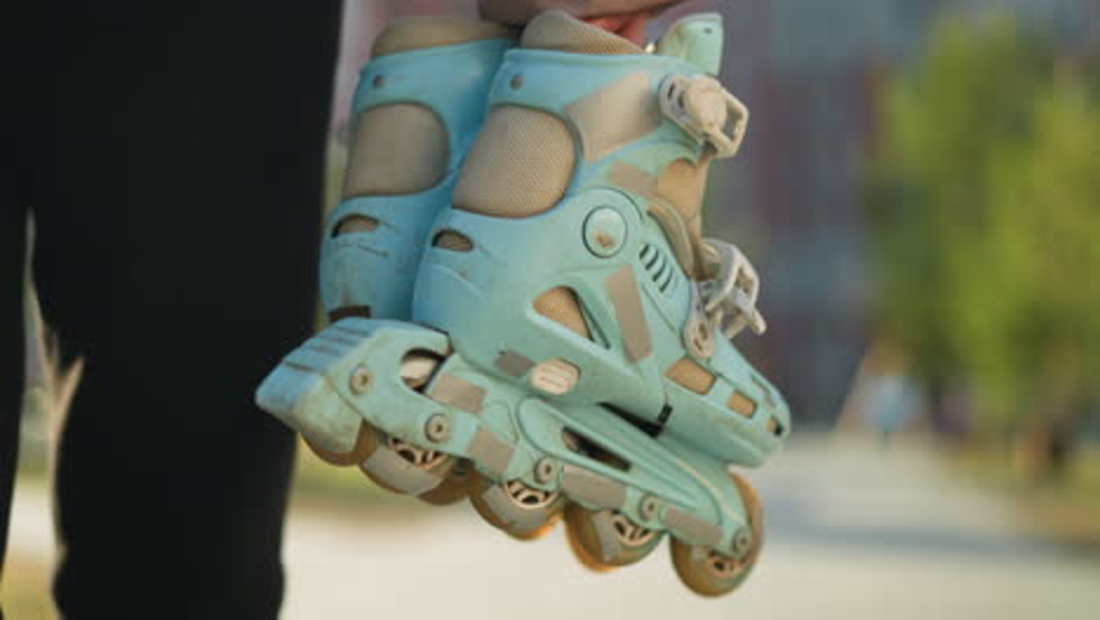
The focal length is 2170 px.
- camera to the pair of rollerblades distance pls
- Around 125 cm.
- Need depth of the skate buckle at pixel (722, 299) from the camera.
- Somewhere near 133 cm.
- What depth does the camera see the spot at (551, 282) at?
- It's 125 cm away.
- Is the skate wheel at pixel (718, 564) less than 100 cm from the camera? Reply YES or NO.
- NO.
